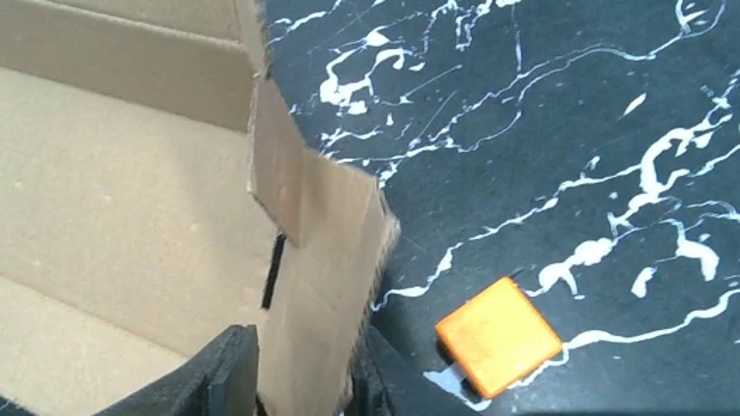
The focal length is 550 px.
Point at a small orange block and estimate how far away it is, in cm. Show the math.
Location: (497, 335)
Edges: (459, 365), (536, 311)
Size in the image = sqrt((536 - 459)**2 + (365 - 311)**2) = 94 px
Physical size ~ 2.9 cm
Distance from the camera = focal length * physical size / size in the image = 550 * 2.9 / 94 = 17.0 cm
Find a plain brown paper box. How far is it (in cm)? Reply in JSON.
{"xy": [82, 120], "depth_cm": 21.9}
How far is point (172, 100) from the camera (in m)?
0.195
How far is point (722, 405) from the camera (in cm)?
17.7
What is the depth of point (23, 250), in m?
0.238
